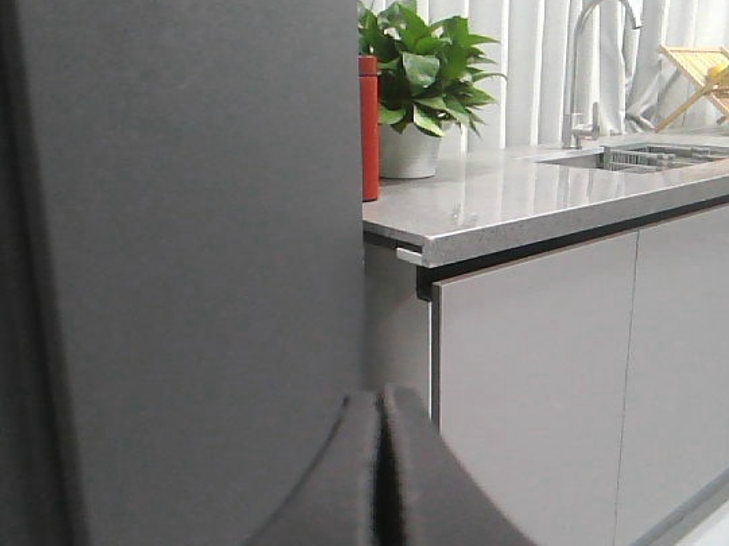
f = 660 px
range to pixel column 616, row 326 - 117.9 cm.
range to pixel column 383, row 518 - 9.0 cm.
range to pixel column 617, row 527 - 136.5 cm.
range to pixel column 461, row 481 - 8.4 cm.
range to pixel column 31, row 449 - 41.8 cm.
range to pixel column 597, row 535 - 131.0 cm.
